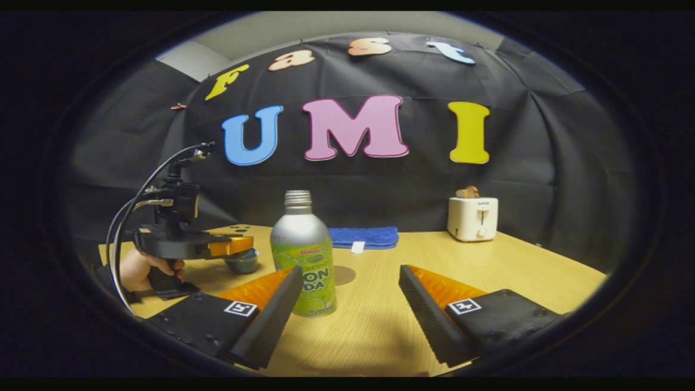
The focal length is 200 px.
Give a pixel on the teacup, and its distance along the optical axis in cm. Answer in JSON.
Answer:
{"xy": [243, 261], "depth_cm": 27.3}

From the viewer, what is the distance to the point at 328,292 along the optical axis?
18.1 centimetres

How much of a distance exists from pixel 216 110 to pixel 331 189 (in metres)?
0.682

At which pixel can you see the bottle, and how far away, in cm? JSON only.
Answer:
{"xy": [302, 260], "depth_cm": 15.6}

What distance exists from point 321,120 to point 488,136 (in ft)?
1.978

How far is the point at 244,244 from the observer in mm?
282

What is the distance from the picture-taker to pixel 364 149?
604 millimetres

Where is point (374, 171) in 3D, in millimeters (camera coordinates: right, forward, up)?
(87, 610, 90)

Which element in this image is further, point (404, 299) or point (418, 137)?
point (418, 137)

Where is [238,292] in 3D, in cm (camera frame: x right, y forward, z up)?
(-7.0, 9.2, -6.9)

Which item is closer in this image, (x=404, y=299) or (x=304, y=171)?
(x=404, y=299)

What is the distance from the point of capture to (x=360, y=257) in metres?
0.413

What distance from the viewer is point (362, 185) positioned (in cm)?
62.4

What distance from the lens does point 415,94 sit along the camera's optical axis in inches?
21.65

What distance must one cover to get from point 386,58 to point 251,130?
2.014 ft

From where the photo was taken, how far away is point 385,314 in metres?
0.191

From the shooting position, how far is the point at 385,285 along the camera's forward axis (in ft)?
0.898

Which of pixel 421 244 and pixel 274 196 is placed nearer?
pixel 421 244

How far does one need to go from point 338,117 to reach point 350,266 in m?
0.527
